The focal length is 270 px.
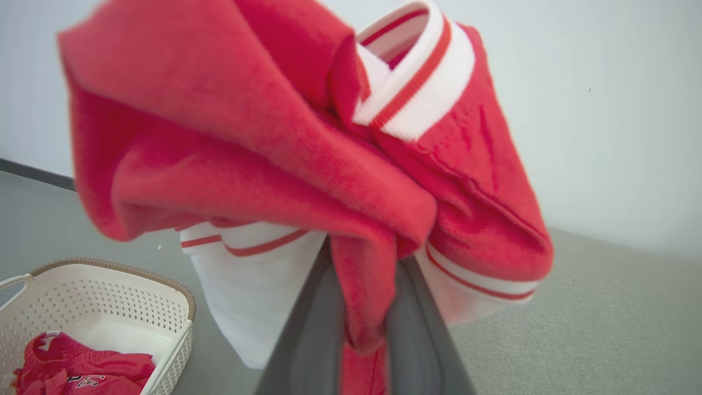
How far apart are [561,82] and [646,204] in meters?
0.298

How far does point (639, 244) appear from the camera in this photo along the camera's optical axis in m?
0.523

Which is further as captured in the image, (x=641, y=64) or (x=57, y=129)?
(x=57, y=129)

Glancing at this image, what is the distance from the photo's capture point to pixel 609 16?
14.07 inches

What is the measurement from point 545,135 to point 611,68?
4.86 inches

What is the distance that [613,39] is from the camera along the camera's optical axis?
36.9cm

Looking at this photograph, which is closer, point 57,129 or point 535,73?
point 535,73

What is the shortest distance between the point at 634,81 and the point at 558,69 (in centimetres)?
11.6

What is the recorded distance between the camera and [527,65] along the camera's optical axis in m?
0.411

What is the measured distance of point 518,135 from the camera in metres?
0.466

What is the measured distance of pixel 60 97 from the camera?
61.6 cm

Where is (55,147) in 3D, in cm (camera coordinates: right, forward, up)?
(-82.2, 71.1, 19.3)

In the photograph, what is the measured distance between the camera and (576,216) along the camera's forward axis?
0.521 meters

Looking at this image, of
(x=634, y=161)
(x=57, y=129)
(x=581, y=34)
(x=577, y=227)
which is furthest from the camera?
(x=57, y=129)

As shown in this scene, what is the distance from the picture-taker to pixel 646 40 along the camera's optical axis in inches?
14.15

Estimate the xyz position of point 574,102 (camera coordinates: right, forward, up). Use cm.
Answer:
(35.8, 42.3, 18.4)

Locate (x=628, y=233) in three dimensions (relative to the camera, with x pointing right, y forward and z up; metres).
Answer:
(0.552, 0.517, -0.035)

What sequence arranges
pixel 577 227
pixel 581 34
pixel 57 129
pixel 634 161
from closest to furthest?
pixel 581 34 → pixel 634 161 → pixel 577 227 → pixel 57 129

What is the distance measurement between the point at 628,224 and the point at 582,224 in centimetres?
8.4

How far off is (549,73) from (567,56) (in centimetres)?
3.0

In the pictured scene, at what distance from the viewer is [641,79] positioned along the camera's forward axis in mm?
385

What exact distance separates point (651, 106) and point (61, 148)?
1.308 m

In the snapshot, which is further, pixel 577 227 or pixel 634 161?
pixel 577 227
